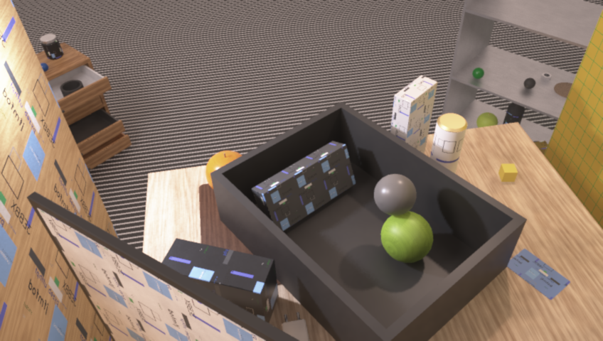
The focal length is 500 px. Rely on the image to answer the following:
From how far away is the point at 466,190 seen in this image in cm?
79.3

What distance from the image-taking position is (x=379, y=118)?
264.1 cm

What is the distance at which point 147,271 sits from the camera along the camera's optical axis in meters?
0.37

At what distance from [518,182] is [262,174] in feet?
1.61

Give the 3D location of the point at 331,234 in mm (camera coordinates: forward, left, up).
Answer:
(882, -53, -112)

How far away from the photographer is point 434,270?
820 millimetres

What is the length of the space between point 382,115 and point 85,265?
7.645ft

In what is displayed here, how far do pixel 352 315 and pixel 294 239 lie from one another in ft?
0.82

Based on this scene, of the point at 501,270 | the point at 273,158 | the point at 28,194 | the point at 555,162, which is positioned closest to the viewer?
the point at 28,194

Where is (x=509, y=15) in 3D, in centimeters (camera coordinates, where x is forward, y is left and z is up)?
(168.3, -69.9, 52.2)

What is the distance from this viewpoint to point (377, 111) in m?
2.68

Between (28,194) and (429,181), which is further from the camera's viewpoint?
(429,181)

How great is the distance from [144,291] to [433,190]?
0.58 metres

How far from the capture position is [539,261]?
32.75 inches

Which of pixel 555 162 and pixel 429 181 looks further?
pixel 555 162

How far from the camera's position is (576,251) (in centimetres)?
84.5

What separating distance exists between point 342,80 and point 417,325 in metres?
2.37

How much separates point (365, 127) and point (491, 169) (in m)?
0.28

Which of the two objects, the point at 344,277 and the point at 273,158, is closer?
the point at 344,277

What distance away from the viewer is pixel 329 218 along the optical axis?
2.980 feet

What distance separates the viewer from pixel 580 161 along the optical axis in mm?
1075

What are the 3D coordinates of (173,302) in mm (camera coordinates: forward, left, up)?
(378, 97, -100)

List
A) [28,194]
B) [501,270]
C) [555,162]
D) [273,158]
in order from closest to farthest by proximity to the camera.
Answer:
1. [28,194]
2. [501,270]
3. [273,158]
4. [555,162]
